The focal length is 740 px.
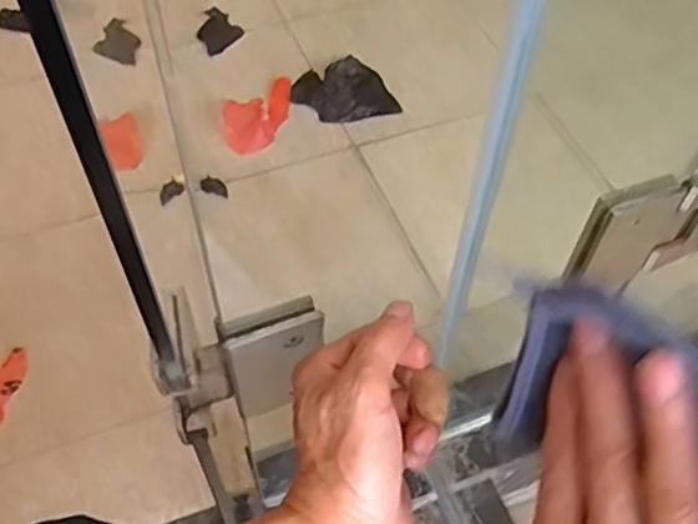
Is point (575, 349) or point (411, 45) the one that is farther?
point (411, 45)

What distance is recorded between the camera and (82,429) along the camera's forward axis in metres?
0.79

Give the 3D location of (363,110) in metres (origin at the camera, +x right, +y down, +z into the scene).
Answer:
(0.020, -0.213, 1.036)

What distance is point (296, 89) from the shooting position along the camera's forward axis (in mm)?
1068

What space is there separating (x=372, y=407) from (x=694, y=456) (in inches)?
5.08

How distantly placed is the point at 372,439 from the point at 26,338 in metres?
0.65

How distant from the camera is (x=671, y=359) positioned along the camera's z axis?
0.815 feet

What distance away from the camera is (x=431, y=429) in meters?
0.36

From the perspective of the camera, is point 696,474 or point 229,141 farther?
point 229,141

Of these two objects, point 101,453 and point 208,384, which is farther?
point 101,453

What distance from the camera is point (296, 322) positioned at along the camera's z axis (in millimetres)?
394

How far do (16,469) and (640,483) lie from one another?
676 millimetres

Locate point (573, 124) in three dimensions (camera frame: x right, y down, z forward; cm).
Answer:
(30.1, -18.4, 98.6)

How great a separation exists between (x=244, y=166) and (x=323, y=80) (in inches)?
7.33

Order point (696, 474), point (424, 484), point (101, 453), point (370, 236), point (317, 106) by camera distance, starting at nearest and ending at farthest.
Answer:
point (696, 474) < point (424, 484) < point (101, 453) < point (370, 236) < point (317, 106)

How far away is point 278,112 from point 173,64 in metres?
0.17

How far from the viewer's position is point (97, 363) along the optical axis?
2.717ft

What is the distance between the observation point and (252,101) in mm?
1051

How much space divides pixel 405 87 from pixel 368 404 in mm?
793

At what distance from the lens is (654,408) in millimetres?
256

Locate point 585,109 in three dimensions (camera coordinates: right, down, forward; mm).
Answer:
(322, -208, 1004)

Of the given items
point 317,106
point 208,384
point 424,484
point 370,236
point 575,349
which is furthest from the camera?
point 317,106

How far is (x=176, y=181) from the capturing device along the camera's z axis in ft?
3.30
